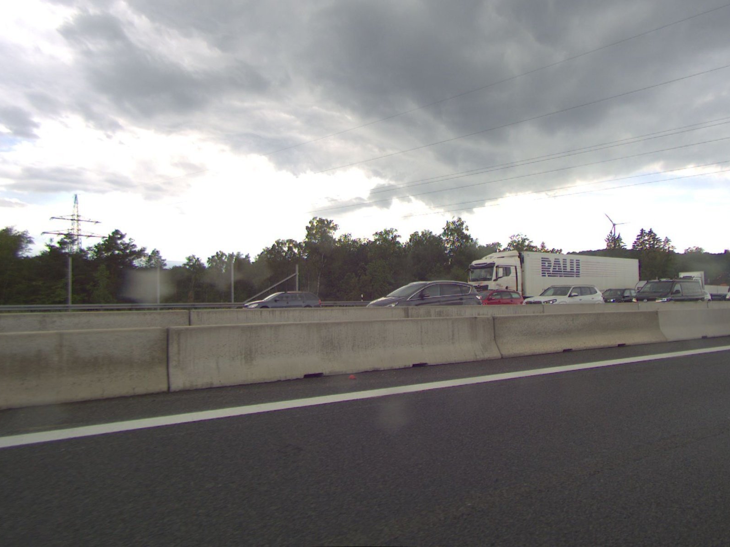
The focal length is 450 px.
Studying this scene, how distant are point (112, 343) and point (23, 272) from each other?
2578 inches

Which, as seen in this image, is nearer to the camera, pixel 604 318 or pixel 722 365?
pixel 722 365

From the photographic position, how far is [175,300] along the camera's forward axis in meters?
33.4

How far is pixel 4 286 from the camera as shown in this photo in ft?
177

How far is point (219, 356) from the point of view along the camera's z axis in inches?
245

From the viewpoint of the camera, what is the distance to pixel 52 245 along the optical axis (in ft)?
181

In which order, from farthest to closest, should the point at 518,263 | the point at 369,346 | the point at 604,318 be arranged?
1. the point at 518,263
2. the point at 604,318
3. the point at 369,346

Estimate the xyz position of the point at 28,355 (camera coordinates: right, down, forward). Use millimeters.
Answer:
(-3860, 904, 5153)

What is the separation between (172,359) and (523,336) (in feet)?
22.3

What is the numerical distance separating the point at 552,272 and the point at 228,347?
94.7ft

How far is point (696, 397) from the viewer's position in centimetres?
596

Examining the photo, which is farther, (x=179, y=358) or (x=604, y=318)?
(x=604, y=318)

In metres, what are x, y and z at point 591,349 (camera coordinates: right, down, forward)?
(4.96, 1.60, 9.80)

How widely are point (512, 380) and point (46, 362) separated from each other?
6.24 metres

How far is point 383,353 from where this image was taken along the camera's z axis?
24.8 feet

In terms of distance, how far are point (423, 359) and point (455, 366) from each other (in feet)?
1.93

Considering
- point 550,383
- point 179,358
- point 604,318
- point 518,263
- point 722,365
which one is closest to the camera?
point 179,358

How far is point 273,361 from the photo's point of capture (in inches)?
259

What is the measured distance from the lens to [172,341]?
5.96 m

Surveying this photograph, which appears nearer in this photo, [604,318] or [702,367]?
[702,367]

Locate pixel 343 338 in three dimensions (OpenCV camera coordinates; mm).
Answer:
(-346, 1006, 7224)

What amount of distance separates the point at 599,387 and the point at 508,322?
9.84 ft

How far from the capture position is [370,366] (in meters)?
7.29
